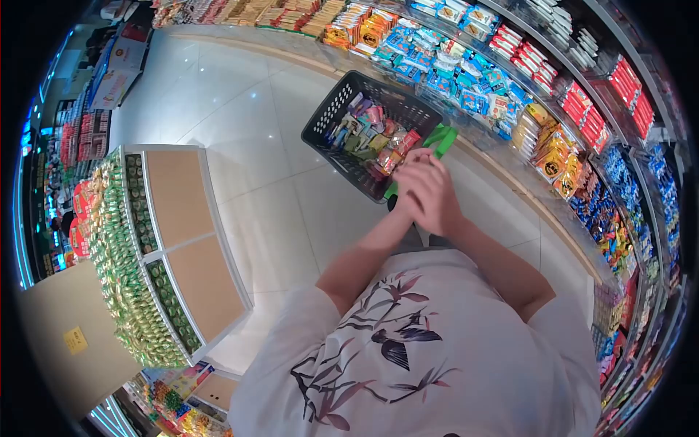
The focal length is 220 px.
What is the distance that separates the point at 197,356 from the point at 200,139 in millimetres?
1767

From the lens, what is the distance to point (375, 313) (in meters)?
0.22

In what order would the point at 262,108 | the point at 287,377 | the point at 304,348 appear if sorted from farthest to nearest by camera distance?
the point at 262,108 → the point at 304,348 → the point at 287,377

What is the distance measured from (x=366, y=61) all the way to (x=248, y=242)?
1.44 m

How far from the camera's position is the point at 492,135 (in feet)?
2.37

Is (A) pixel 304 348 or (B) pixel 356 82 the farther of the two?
(B) pixel 356 82

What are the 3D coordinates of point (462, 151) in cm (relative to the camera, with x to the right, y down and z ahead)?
(62.2, -42.3, 118.1)

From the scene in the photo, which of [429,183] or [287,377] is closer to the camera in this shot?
[287,377]

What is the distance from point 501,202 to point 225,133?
6.763 feet

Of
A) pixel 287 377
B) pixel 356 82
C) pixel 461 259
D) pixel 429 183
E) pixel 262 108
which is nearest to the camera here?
pixel 287 377

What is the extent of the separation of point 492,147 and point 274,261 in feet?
5.10

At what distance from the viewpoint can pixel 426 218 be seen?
354 mm

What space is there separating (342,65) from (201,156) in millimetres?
1405

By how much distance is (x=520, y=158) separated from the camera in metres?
0.74

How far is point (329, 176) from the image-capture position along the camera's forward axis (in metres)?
1.40

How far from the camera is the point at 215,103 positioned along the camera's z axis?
1.49 m

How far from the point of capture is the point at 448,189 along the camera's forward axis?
1.125 feet

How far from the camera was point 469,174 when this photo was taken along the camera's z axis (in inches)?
48.04

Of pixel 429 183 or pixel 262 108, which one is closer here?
pixel 429 183

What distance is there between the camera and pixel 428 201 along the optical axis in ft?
1.12

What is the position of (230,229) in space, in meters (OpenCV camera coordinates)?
(-1.023, 0.056, 1.596)

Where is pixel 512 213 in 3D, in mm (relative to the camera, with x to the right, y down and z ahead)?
(991, -58, 1178)

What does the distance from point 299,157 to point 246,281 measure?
110.6 cm
